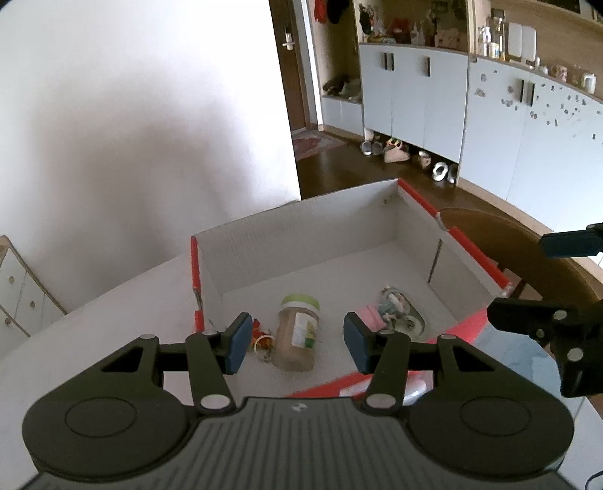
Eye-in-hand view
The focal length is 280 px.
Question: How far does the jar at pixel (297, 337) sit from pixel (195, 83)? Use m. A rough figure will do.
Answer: 0.93 meters

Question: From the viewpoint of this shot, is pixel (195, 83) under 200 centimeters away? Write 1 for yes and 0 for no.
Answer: 1

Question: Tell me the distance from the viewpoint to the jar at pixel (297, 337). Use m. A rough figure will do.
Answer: 0.26 meters

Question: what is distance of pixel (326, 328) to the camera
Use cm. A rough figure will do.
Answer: 31 centimeters

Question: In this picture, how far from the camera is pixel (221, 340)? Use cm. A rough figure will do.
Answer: 11 centimeters

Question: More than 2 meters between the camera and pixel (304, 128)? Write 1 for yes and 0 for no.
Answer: 1

